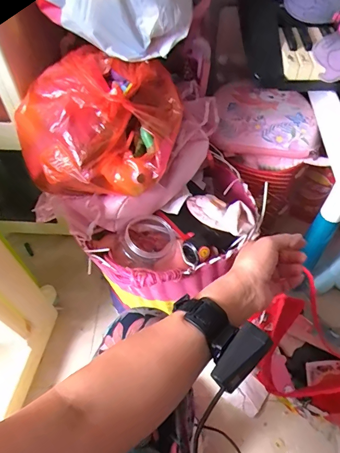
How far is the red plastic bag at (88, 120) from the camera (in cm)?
60.0
